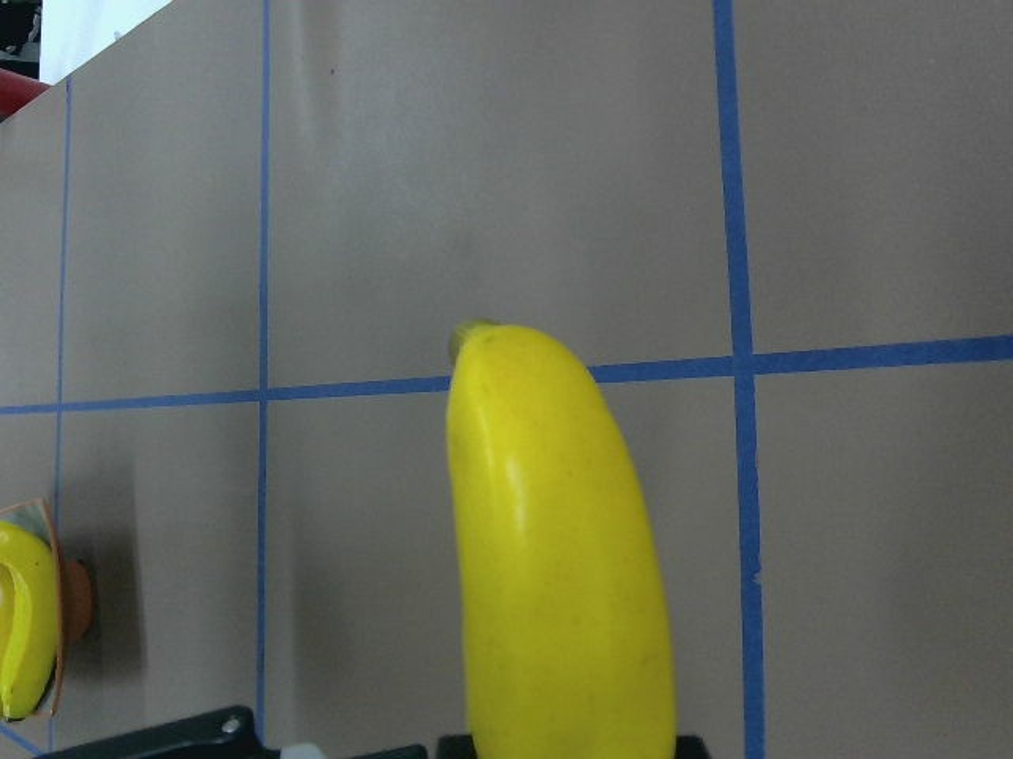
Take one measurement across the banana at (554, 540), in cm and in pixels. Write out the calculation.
Real size ≈ 3.8 cm
Edges: (458, 548), (650, 533)
Apparent size = sqrt((650 - 458)^2 + (548 - 533)^2) = 193 px
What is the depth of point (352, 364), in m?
0.538
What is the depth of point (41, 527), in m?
0.735
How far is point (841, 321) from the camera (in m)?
0.334
